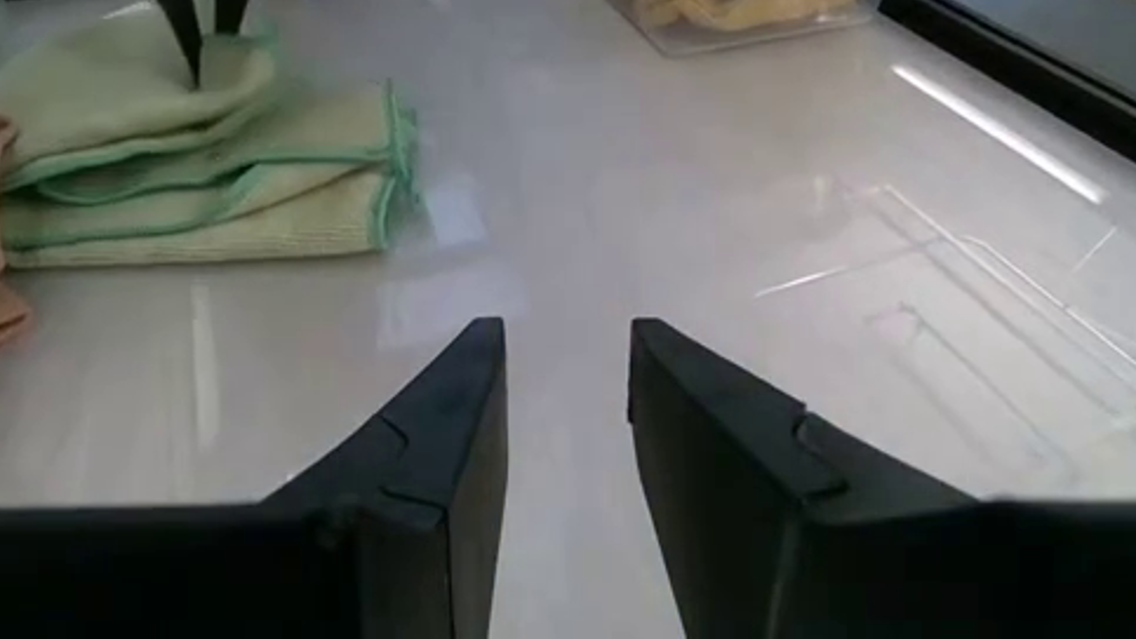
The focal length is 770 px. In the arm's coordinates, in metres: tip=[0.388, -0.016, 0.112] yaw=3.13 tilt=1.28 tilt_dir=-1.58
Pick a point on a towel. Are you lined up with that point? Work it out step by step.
Towel: at (184, 146)
Spot straight below the gripper: below the picture
Error right in the picture ≈ -0.146 m
Error up in the picture ≈ 0.196 m
Picture right, in the arm's axes = (cos(yaw), sin(yaw)) = (cos(3.13), sin(3.13)) = (-1.000, 0.012)
Picture up, in the arm's axes = (-sin(yaw), cos(yaw)) = (-0.012, -1.000)
Move = error right * picture right + error up * picture up = -0.146 * (-1.000, 0.012) + 0.196 * (-0.012, -1.000) = (0.144, -0.198) m
Goal = tip + move = (0.388, -0.016) + (0.144, -0.198) = (0.532, -0.214) m
Length of the move = sqrt(0.144^2 + (-0.198)^2) = 0.245 m
Lined up (within 0.02 m)? 0.245 >= 0.02, so no
